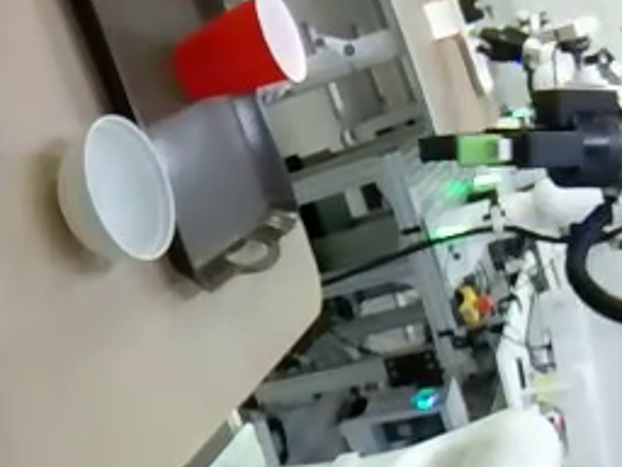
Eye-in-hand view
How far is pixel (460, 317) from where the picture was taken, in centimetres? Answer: 277.8 centimetres from the camera.
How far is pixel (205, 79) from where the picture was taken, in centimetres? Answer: 86.9 centimetres from the camera.
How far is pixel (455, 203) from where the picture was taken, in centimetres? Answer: 279.9 centimetres from the camera.
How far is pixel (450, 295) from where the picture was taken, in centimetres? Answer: 275.0 centimetres from the camera.
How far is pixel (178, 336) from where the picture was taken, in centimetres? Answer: 85.9 centimetres from the camera.
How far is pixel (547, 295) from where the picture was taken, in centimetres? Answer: 309.0 centimetres from the camera.
